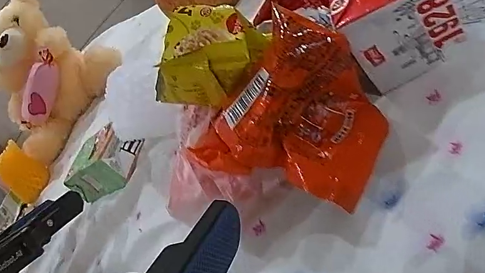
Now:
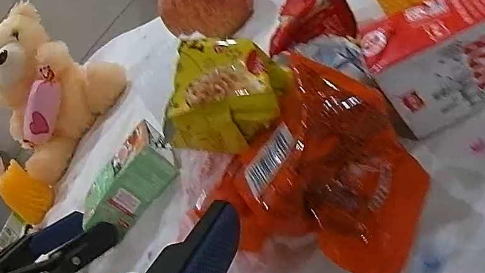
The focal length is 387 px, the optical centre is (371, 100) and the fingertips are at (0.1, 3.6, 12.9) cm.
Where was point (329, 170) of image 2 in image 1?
[298, 106]
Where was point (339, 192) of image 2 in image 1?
[306, 127]
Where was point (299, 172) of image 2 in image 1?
[271, 99]
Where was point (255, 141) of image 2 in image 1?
[233, 92]
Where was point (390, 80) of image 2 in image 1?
[352, 35]
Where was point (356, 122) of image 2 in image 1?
[323, 58]
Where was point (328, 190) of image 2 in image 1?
[296, 124]
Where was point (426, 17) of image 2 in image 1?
out of view
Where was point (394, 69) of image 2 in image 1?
[356, 24]
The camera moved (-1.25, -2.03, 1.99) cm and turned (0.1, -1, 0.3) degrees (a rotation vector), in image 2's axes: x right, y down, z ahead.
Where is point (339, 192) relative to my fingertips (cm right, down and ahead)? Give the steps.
In image 1: (306, 127)
Lens distortion: small
Without the rotation = (306, 127) rotated by (-0.1, 1, -0.3) degrees = (313, 128)
Shift in y = 128 - 192 = -64 px
Pixels from centre = 128 - 100 = 28 px
Depth = (focal length * move down - pixels from centre * move ahead) / shift = (387 * (-2.03) - 28 * 1.99) / (-64) = (-785.61 - 55.72) / (-64) = -841.33 / (-64) = 13.1 cm
Right of the camera = (x - centre x) * depth / focal length = (339 - 371) * 13.1 / 387 = -1.1 cm
Down from the camera = (y - centre y) * depth / focal length = (192 - 100) * 13.1 / 387 = 3.1 cm
Offset = (right, down, depth) - fingertips = (-1.1, 3.1, 13.1) - (0.1, 3.6, 12.9) = (-1.2, -0.5, 0.2) cm
Between the fingers? yes
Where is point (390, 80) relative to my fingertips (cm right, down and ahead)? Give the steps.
In image 1: (352, 35)
Lens distortion: small
Without the rotation = (352, 35) rotated by (-0.1, 1, -0.3) degrees = (358, 36)
Shift in y = 36 - 80 = -44 px
Pixels from centre = 36 - 100 = -64 px
Depth = (focal length * move down - pixels from centre * move ahead) / shift = (387 * (-2.03) - (-64) * 1.99) / (-44) = (-785.61 - (-127.36)) / (-44) = -658.25 / (-44) = 15.0 cm
Right of the camera = (x - centre x) * depth / focal length = (390 - 371) * 15.0 / 387 = 0.7 cm
Down from the camera = (y - centre y) * depth / focal length = (80 - 100) * 15.0 / 387 = -0.8 cm
Offset = (right, down, depth) - fingertips = (0.7, -0.8, 15.0) - (0.1, 3.6, 12.9) = (0.6, -4.4, 2.1) cm
Between the fingers? no
